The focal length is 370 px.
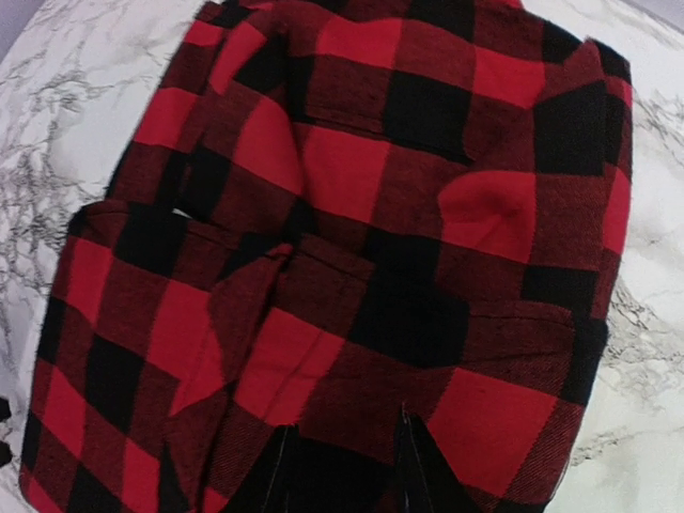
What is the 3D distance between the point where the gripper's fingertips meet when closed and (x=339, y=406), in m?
0.02

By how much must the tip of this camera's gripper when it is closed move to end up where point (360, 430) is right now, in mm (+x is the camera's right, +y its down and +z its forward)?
(8, 7, 20)

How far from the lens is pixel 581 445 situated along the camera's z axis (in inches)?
4.82

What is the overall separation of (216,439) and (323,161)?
0.13m

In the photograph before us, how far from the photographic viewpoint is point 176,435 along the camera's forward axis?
12.5 cm

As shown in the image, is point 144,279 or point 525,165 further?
point 144,279

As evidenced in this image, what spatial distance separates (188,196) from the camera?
0.555 feet

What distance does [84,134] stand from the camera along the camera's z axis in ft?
0.74

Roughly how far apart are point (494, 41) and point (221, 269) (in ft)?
0.57

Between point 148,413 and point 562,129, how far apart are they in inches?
8.13

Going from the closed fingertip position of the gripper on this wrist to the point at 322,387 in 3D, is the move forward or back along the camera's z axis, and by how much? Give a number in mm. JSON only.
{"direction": "forward", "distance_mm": 26}

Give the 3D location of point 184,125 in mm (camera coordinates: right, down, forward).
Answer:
(-84, -72, 188)

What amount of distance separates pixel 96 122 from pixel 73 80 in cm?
8.6

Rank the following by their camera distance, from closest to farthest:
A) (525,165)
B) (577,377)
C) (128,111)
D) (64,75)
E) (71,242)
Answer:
(577,377) < (525,165) < (71,242) < (128,111) < (64,75)

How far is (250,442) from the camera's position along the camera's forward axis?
11.9cm

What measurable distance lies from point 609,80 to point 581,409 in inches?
5.80

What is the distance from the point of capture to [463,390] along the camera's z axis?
0.363 feet

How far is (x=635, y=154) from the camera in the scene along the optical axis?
14.3 centimetres

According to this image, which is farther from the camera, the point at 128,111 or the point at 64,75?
the point at 64,75

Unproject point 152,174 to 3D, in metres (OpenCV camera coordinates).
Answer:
(-0.099, -0.043, 0.183)

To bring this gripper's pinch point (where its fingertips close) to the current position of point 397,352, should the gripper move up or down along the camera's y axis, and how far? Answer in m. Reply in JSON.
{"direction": "up", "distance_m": 0.019}

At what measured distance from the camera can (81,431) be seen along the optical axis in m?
0.15

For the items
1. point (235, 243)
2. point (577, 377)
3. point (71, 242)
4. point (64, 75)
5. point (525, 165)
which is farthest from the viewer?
point (64, 75)

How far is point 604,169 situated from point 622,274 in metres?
0.06

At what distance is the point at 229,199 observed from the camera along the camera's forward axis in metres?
0.16

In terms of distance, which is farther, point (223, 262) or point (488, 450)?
point (223, 262)

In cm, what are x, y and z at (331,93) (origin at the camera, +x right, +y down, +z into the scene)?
(-0.1, -7.6, 16.4)
